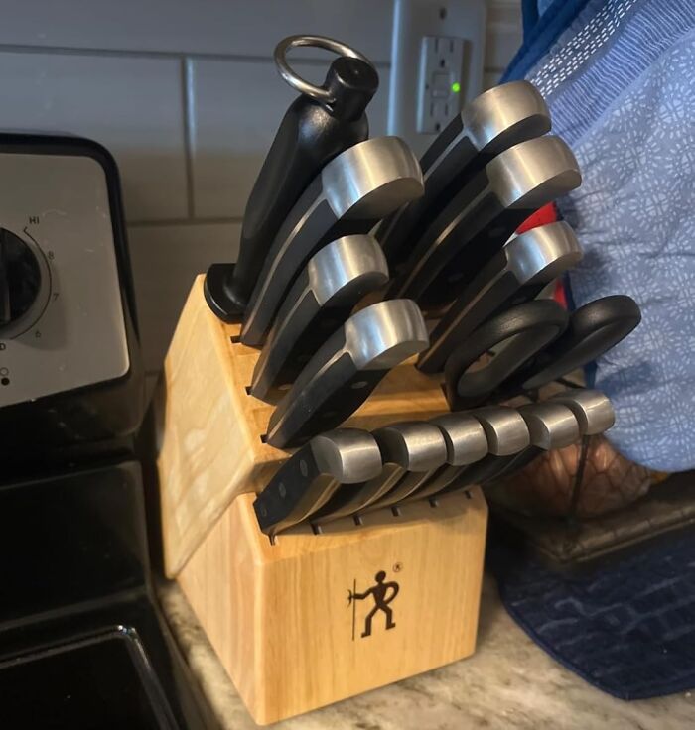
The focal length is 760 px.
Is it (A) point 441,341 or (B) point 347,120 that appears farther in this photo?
(A) point 441,341

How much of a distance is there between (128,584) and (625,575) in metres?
0.36

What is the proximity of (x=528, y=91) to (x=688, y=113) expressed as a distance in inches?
6.9

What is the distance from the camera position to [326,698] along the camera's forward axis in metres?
0.45

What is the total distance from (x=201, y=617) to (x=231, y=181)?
0.35 metres

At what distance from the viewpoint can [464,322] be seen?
0.40 metres

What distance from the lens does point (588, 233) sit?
493 mm

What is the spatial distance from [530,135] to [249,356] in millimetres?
189

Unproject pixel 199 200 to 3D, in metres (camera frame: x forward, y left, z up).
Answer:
(0.64, 0.12, 0.14)

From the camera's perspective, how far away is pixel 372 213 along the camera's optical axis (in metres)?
0.32

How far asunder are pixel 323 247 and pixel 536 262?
105 mm

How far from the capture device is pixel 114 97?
58 cm

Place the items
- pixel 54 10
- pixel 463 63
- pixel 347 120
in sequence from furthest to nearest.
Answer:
pixel 463 63
pixel 54 10
pixel 347 120

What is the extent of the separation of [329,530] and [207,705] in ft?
0.46

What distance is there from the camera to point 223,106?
2.03 feet

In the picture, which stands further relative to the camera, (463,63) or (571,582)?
(463,63)

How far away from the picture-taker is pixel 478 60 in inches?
27.9

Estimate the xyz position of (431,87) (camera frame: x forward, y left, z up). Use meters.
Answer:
(0.69, -0.08, 0.25)

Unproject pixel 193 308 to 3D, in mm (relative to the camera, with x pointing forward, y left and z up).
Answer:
(463, 94, 34)

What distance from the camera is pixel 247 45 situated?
0.61 meters

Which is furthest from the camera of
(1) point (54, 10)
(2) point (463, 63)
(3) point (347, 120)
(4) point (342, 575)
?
(2) point (463, 63)

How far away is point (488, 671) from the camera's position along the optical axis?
486mm
